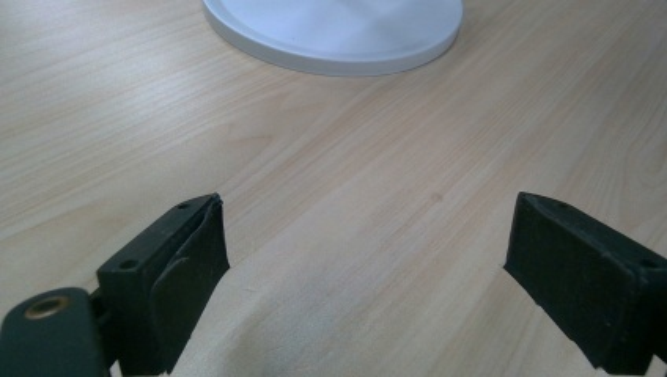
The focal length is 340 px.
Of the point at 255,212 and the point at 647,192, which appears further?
the point at 647,192

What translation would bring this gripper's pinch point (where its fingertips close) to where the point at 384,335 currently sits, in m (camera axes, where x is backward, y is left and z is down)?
(-0.019, -0.010, 0.050)

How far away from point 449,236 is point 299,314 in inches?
3.08

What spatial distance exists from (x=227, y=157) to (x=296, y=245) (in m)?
0.061

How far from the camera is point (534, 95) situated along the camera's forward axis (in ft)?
0.769

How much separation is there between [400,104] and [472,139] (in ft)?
0.159

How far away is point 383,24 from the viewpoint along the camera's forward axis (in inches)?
9.79

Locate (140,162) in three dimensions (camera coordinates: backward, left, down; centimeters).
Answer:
(-16.9, 9.6, -1.3)

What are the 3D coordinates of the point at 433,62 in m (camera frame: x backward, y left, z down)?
(-0.245, -0.072, -0.091)

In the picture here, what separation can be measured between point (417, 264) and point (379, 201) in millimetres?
36

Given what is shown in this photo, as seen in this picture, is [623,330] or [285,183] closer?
[623,330]

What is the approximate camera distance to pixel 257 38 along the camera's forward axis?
0.221 m

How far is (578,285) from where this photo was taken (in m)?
0.071

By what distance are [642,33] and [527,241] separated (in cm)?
34.4

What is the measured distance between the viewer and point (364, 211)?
0.165 meters

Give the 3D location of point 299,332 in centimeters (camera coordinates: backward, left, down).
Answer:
(-13.1, 1.3, 5.5)

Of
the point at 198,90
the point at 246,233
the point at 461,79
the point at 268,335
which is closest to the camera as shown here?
the point at 268,335

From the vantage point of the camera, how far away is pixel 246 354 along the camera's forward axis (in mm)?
124

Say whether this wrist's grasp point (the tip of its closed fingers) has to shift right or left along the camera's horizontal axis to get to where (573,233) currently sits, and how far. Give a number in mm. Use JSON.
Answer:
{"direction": "right", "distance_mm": 42}

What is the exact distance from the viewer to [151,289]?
0.202 feet

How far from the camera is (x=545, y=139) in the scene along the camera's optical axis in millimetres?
208

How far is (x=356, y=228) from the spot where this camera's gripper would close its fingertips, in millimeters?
47

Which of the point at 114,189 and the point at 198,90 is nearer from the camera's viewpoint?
the point at 114,189

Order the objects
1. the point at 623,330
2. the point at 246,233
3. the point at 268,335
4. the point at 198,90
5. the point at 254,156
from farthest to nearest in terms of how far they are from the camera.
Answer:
1. the point at 198,90
2. the point at 254,156
3. the point at 246,233
4. the point at 268,335
5. the point at 623,330

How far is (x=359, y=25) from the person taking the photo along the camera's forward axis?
0.799 ft

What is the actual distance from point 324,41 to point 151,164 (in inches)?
5.28

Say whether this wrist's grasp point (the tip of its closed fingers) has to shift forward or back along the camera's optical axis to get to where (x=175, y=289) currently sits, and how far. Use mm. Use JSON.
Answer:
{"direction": "back", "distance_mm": 44}
